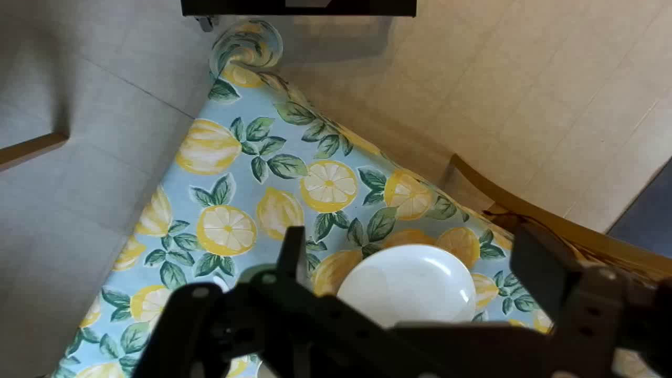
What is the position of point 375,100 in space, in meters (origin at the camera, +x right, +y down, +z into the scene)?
(0.117, -0.295, 1.241)

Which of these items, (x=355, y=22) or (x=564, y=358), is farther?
(x=355, y=22)

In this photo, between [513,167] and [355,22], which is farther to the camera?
[513,167]

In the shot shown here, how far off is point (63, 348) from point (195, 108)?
978 mm

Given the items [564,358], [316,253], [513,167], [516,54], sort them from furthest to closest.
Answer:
1. [513,167]
2. [516,54]
3. [316,253]
4. [564,358]

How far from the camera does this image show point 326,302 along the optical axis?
96mm

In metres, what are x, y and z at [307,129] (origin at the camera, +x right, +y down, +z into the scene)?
(-0.040, -0.080, 0.492)

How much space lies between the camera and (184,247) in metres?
0.52

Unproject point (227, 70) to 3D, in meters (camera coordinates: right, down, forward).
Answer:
(-0.134, -0.146, 0.463)

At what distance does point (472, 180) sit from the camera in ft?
3.68

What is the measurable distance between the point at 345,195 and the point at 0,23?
117.1 centimetres

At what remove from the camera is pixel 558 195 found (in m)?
1.43

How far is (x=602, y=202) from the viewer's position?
4.788 ft

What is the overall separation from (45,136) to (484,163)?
4.524ft

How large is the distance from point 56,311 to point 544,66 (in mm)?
1830

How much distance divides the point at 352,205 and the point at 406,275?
0.14m

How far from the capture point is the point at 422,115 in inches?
50.07

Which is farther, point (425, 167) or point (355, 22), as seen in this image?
point (425, 167)

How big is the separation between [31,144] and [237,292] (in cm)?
122.2

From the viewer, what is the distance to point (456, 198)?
137.8 centimetres

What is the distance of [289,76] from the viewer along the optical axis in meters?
1.19

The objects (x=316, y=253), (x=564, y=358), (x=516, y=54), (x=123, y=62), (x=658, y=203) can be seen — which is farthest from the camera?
(x=658, y=203)

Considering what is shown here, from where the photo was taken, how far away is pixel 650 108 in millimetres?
1349
